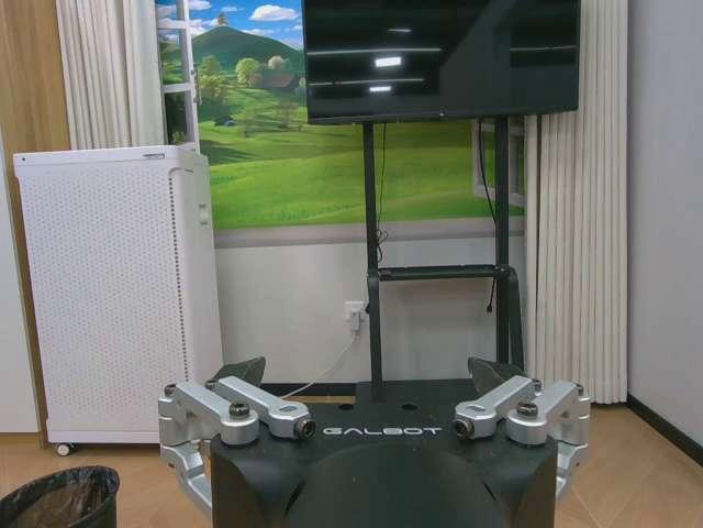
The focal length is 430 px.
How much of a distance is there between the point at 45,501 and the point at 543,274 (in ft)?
5.51

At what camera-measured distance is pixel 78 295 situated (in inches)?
56.67

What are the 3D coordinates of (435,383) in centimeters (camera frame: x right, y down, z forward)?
(38.4, 49.7, 183.2)

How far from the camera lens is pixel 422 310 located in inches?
73.99

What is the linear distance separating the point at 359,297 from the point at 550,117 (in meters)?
1.04

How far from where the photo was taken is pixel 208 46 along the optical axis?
71.43 inches

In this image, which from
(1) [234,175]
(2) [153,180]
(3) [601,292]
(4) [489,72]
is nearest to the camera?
(2) [153,180]

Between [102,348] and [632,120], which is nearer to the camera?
[102,348]

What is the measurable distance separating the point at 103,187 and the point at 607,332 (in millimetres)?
1907

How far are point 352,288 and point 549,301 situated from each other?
805mm

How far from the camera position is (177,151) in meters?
1.36

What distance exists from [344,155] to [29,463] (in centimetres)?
162.8

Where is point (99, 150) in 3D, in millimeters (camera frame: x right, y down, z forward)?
(-791, -376, 1369)

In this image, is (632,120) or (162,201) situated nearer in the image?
(162,201)

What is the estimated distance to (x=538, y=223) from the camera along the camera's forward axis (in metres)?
1.66

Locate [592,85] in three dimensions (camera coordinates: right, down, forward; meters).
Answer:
(0.915, -0.674, 1.574)

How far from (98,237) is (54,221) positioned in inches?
6.26

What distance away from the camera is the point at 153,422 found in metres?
1.41

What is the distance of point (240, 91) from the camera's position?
1.83 meters

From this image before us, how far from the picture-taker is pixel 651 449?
1.42 m

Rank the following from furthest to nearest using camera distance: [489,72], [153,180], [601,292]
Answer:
1. [601,292]
2. [489,72]
3. [153,180]

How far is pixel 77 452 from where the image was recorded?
1.54 m
